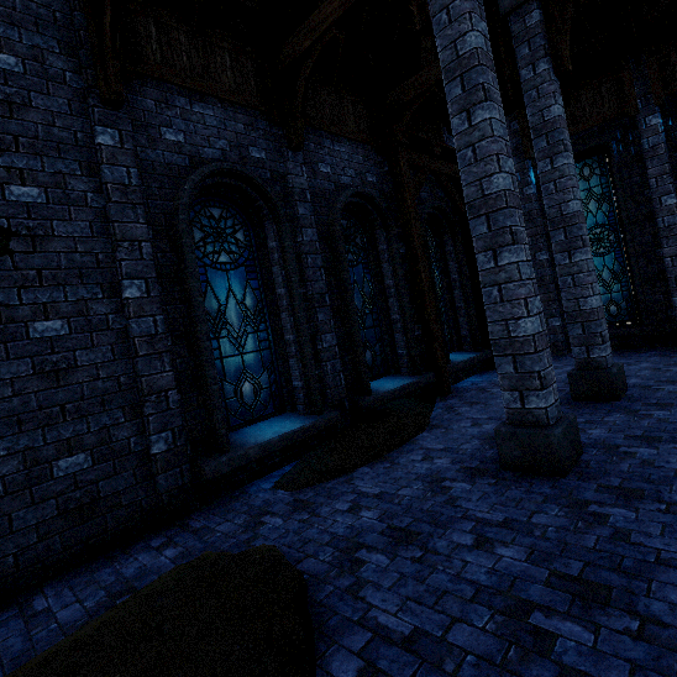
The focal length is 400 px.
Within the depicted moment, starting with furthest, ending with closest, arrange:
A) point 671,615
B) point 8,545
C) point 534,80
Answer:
point 534,80 → point 8,545 → point 671,615

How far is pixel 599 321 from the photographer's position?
645 centimetres

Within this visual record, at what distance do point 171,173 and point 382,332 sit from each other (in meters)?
5.31

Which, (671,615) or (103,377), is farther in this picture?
(103,377)

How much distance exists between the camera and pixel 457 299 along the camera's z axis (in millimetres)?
10863

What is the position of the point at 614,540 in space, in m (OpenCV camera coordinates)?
(2.14, 1.56, 3.11)

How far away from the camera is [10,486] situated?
4.07m

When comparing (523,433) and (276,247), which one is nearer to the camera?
(523,433)

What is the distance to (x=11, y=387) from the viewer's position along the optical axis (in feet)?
13.6

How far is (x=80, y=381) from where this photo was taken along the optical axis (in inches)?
179

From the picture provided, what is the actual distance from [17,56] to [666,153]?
40.3 ft

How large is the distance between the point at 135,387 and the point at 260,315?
2375 mm

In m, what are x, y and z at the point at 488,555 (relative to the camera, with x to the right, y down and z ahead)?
(1.20, 1.73, 3.24)

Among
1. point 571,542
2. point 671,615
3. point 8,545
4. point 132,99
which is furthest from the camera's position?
point 132,99

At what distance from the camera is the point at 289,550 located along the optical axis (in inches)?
153

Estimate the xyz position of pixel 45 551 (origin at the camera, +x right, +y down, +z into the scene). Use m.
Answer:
(-3.00, 2.17, 4.22)

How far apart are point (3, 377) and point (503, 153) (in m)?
5.80

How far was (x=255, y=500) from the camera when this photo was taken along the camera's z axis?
17.1ft

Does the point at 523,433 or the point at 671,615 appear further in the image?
the point at 523,433

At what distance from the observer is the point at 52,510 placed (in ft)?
14.1

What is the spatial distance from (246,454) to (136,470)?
1.32m

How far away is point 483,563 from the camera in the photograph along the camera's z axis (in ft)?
10.3

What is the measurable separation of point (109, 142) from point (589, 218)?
11432 mm
